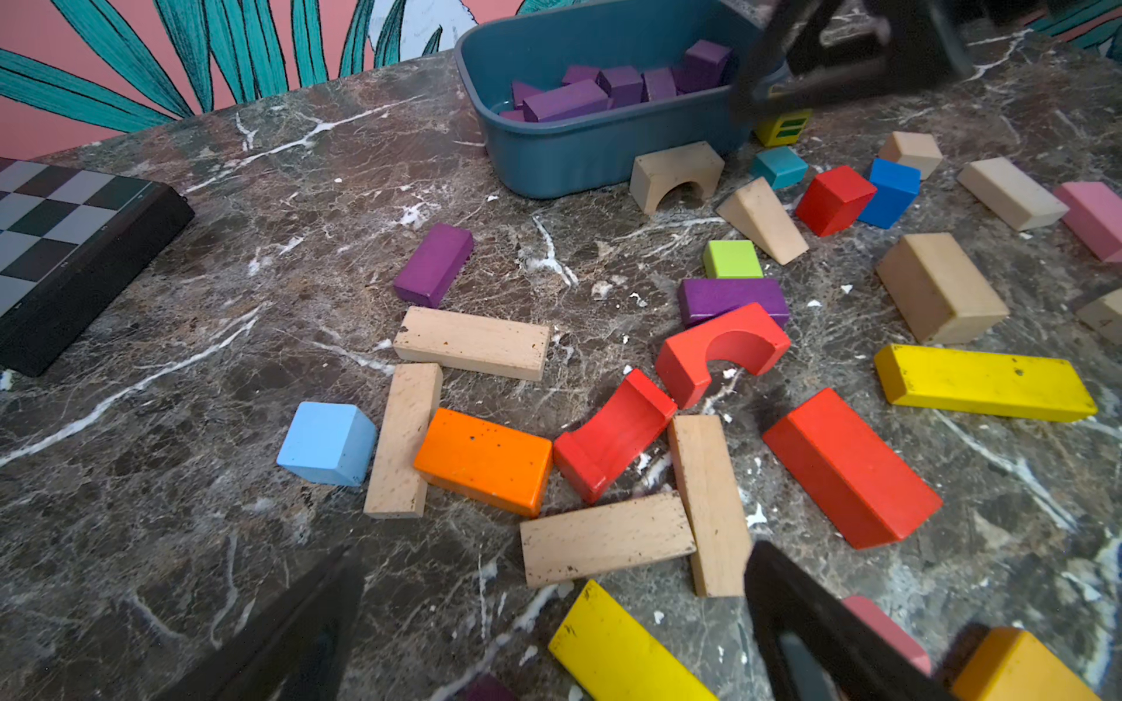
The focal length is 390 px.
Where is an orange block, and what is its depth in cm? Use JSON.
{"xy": [492, 463], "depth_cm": 17.8}
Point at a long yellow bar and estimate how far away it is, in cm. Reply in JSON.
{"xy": [937, 378], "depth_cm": 21.0}
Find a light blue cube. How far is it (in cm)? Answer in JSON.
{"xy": [333, 434], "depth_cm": 18.6}
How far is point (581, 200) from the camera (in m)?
0.314
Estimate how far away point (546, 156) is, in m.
0.273
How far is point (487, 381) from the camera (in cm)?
23.2
